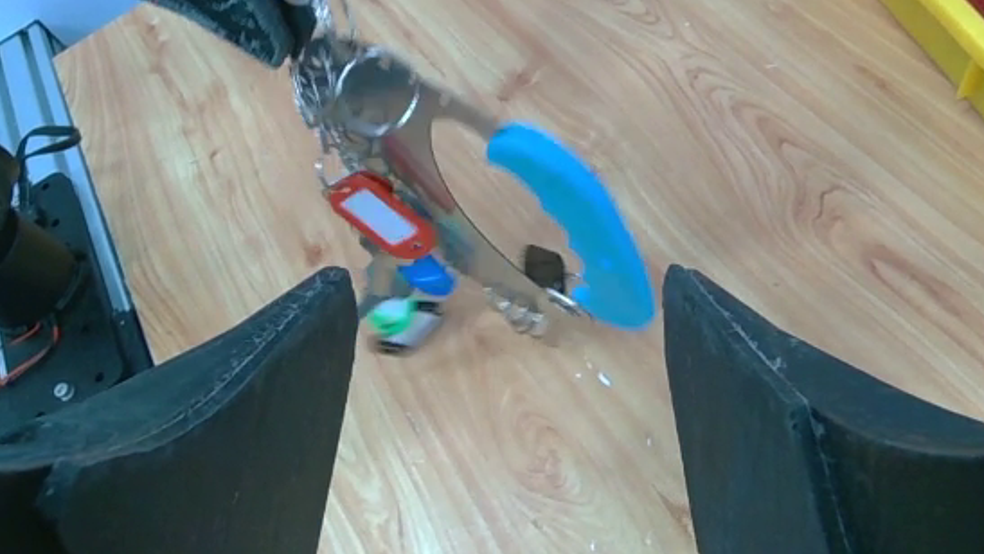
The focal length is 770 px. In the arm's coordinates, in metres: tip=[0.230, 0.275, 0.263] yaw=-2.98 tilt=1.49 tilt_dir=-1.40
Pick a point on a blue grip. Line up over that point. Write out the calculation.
Blue grip: at (547, 160)
Spot straight below the gripper: (624, 548)
Error right in the image ~ 0.006 m (measured parallel to the ground, though from here the point appears left of the landing spot)
Error up in the image ~ 0.067 m
Image right, in the arm's axes = (cos(yaw), sin(yaw)) = (cos(-2.98), sin(-2.98)) = (-0.987, -0.161)
Image up, in the arm's axes = (-sin(yaw), cos(yaw)) = (0.161, -0.987)
Move = error right * image right + error up * image up = 0.006 * (-0.987, -0.161) + 0.067 * (0.161, -0.987) = (0.005, -0.067) m
Goal = tip + move = (0.230, 0.275) + (0.005, -0.067) = (0.235, 0.208) m
Length of the move = sqrt(0.005**2 + (-0.067)**2) = 0.067 m
Lined up already (within 0.02 m)? 0.067 >= 0.02, so no
